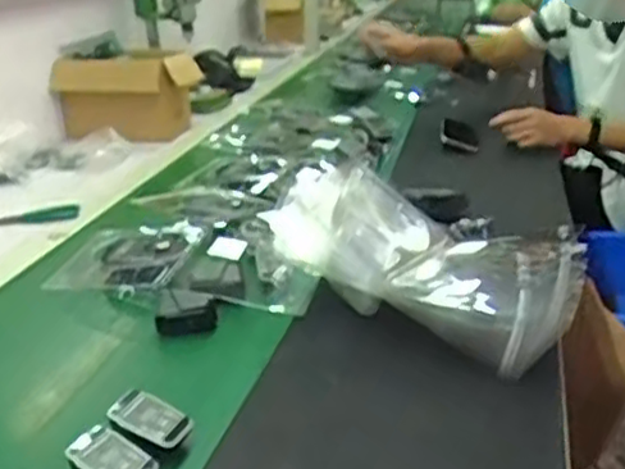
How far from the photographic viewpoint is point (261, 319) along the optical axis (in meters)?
0.941

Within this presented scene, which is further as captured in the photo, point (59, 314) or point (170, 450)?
point (59, 314)

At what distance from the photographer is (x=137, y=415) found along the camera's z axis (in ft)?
2.348

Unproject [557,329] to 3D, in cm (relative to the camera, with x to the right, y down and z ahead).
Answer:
(26.6, 10.4, 85.6)

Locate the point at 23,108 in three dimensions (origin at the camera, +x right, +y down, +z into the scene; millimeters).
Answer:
(-552, -242, 1565)

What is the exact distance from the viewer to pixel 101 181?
145.9 centimetres

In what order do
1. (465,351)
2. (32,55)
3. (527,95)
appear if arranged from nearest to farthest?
(465,351), (32,55), (527,95)

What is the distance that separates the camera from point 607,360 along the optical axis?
1215mm

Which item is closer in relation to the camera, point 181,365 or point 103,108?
point 181,365

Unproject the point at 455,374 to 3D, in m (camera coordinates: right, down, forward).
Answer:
(0.147, 0.145, 0.820)

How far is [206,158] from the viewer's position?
1469mm

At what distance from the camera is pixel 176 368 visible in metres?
0.937

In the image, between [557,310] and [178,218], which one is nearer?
[557,310]

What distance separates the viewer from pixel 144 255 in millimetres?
1036

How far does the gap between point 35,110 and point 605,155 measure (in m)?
1.170

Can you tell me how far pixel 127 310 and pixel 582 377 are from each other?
683 millimetres

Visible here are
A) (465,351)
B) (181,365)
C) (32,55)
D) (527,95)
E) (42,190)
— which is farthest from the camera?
(527,95)

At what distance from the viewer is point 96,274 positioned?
1.019 m

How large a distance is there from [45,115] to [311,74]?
83.3 centimetres

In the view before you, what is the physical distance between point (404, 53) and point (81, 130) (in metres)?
0.748

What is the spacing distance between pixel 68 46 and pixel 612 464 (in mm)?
1319

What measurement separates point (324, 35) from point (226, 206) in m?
1.788

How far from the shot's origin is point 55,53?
5.486 feet
